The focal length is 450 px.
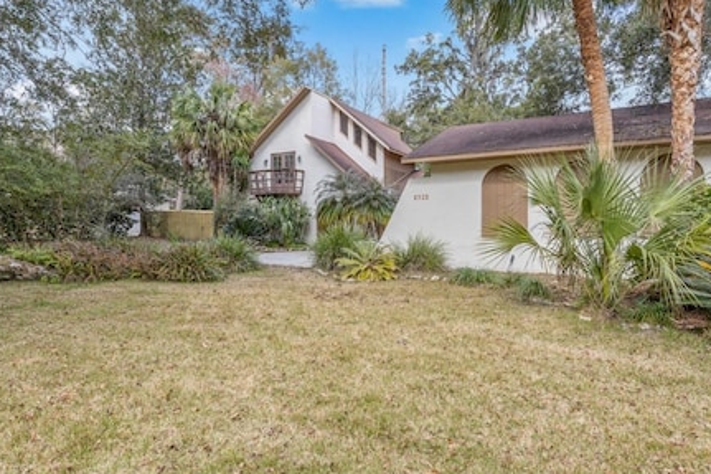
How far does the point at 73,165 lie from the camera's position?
969 cm

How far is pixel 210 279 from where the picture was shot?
880 cm

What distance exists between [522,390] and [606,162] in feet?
10.7

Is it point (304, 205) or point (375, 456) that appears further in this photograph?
point (304, 205)

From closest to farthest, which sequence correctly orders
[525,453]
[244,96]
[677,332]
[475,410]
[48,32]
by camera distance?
[525,453], [475,410], [677,332], [48,32], [244,96]

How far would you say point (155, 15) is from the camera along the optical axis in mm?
7169

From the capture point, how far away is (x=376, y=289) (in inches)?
309

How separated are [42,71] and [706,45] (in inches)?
586

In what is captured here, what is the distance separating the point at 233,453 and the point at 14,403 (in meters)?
1.81

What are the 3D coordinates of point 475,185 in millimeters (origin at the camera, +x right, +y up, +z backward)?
(2808, 1199, -10224)

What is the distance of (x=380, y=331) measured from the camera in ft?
17.3

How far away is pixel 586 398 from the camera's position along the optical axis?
11.2ft

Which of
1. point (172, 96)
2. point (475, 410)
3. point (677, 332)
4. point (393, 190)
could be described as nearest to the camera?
point (475, 410)

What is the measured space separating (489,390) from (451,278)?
209 inches

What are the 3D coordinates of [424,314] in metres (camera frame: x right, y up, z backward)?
(0.94, -1.01, -6.03)

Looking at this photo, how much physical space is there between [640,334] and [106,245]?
386 inches

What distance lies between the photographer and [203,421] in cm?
313

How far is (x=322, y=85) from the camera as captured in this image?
27.8 m

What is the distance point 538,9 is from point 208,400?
26.5ft

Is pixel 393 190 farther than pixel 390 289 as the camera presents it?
Yes

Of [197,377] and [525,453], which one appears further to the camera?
[197,377]

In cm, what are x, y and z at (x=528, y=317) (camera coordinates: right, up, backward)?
(224, -102, -575)

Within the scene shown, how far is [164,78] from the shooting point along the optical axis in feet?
26.5
